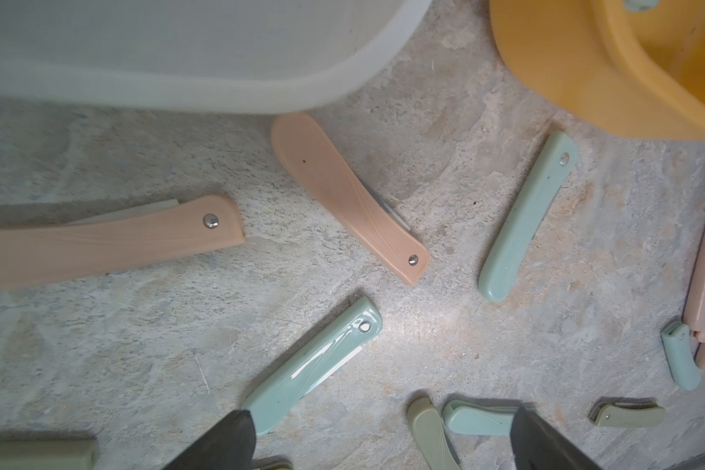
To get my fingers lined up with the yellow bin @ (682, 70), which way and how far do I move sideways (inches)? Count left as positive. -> -6.9
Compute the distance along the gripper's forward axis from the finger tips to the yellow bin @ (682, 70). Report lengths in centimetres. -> 13.3
